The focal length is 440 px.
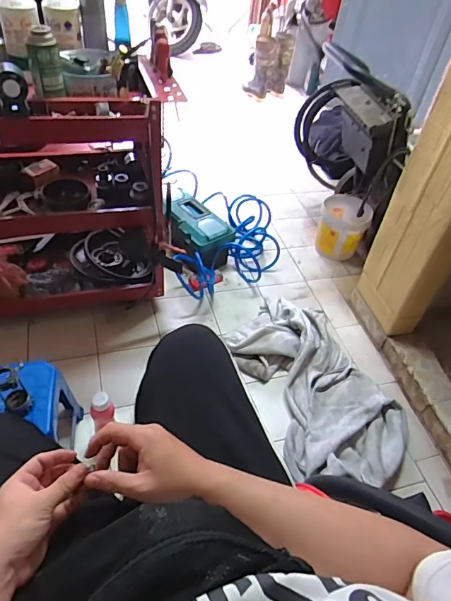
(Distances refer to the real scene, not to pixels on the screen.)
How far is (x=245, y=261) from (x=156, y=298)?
41.8 centimetres

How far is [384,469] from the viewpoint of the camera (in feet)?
3.938

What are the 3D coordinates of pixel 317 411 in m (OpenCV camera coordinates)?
(0.269, 0.325, 1.297)

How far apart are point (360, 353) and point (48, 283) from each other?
108.5cm

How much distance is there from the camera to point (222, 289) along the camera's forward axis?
1.676 metres

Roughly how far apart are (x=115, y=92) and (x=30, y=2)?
31.1 centimetres

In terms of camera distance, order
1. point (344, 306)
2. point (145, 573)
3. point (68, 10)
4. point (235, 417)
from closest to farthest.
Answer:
point (145, 573) < point (235, 417) < point (68, 10) < point (344, 306)

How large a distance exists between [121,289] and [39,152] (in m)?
0.677

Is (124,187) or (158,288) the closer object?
(124,187)

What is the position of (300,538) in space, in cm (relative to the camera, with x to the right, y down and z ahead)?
(7.7, 24.5, 45.4)

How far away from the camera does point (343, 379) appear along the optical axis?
4.517 ft

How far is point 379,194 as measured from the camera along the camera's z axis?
1.680 m

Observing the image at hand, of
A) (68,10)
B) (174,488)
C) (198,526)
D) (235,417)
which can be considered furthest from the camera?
(68,10)

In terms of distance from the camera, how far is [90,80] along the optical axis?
1034 mm

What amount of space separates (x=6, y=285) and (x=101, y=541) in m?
1.179

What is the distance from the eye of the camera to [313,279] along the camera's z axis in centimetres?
184.5

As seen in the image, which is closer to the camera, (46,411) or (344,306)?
(46,411)

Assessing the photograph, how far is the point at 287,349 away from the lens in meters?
1.415

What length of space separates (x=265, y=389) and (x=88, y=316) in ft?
2.090

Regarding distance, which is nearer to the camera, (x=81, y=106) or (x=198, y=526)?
(x=198, y=526)

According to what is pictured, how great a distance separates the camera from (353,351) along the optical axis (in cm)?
154.9

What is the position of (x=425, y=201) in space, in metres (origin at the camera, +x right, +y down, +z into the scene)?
(0.562, -0.279, 1.241)

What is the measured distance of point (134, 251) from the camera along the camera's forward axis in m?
1.574
